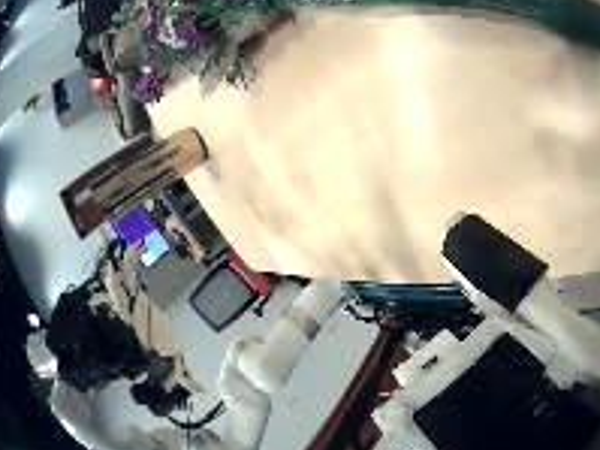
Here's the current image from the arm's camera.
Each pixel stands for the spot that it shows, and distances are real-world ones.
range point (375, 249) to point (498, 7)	33.5 cm
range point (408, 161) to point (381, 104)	6.9 cm
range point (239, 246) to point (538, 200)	83.3 cm
